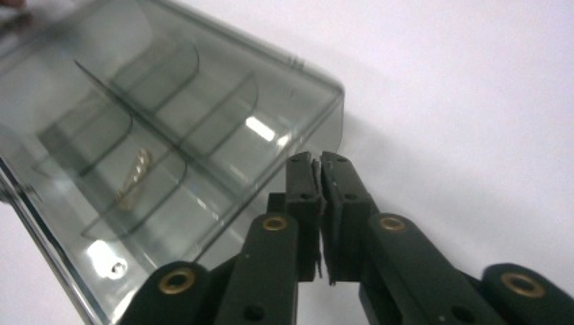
depth of the point at 339,221 Answer: Around 3.0 inches
which is deeper the point at 456,141 or the point at 557,272 Answer: The point at 456,141
Estimate the real-world distance between the point at 455,179 and the point at 349,291. Answer: Around 3.0 inches
For this image, determine the depth of the point at 349,291. Answer: Around 5.1 inches
How far is the point at 118,197 to the point at 339,221? Answer: Around 5.8 inches
Quick one: depth of the point at 118,197? Answer: Around 6.7 inches
What depth would a depth sensor at the camera report for the point at 489,192? Answer: Around 5.6 inches
